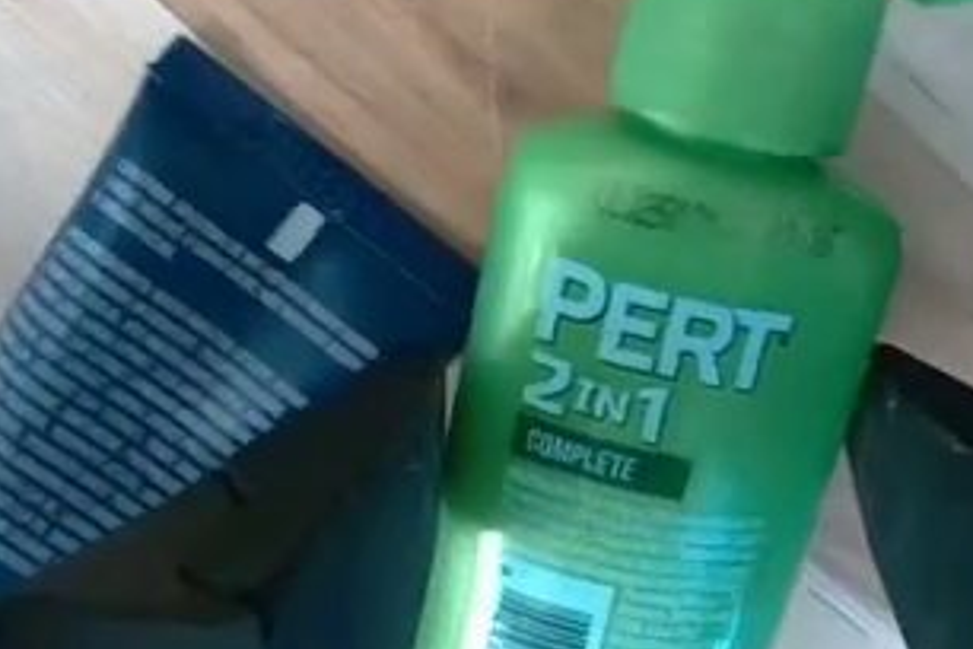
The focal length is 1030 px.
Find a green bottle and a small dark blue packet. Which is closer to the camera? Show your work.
Green bottle: pixel (691, 265), depth ≈ 8.9 cm
Small dark blue packet: pixel (240, 278), depth ≈ 11.6 cm
Depths: 8.9 < 11.6
Closer to the camera: green bottle
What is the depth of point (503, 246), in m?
0.094
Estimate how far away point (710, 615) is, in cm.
9.7
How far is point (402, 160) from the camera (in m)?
0.116
